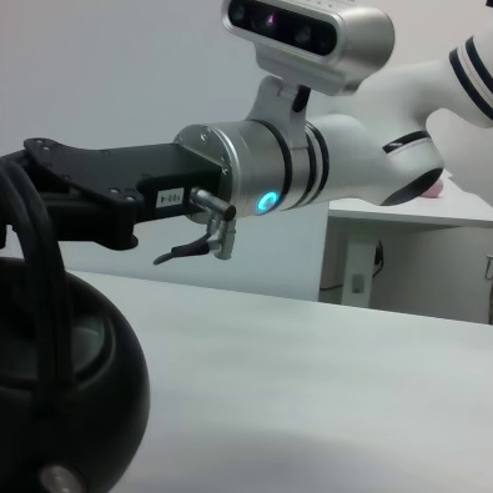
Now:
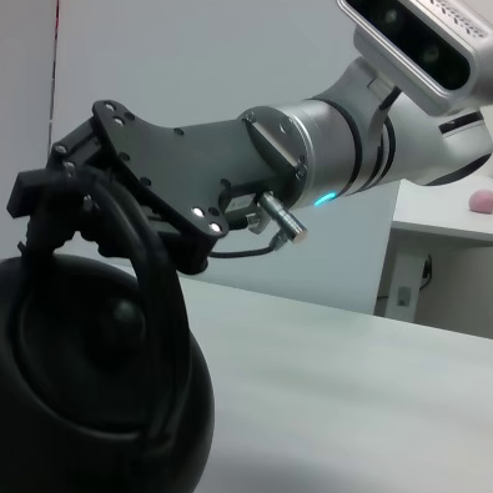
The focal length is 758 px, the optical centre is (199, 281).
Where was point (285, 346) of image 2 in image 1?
[232, 339]
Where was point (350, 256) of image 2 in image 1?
[293, 247]
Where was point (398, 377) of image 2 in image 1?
[343, 361]
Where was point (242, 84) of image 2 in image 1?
[175, 83]
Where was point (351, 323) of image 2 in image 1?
[297, 313]
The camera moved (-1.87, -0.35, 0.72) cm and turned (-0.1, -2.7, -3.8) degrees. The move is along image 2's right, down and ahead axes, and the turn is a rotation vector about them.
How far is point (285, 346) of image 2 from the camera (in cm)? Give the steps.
Match in image 1: (232, 339)
Lens distortion: small
Corrected for the turn = (232, 339) rotated by (0.1, 2.7, 3.8) degrees = (264, 341)
Shift in x = 264 - 285 = -21 px
Pixels from centre = 264 - 199 = 65 px
Depth = (focal length * move right - pixels from centre * move ahead) / shift = (758 * (-1.87) - 65 * 0.72) / (-21) = (-1417.46 - 46.8) / (-21) = -1464.26 / (-21) = 69.7 cm
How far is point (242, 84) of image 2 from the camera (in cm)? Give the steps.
Match in image 1: (175, 83)
Lens distortion: small
Corrected for the turn = (175, 83) rotated by (0.1, 2.7, 3.8) degrees = (224, 82)
Shift in x = 224 - 242 = -18 px
Pixels from centre = 224 - 199 = 25 px
Depth = (focal length * move right - pixels from centre * move ahead) / shift = (758 * (-1.87) - 25 * 0.72) / (-18) = (-1417.46 - 18) / (-18) = -1435.46 / (-18) = 79.7 cm
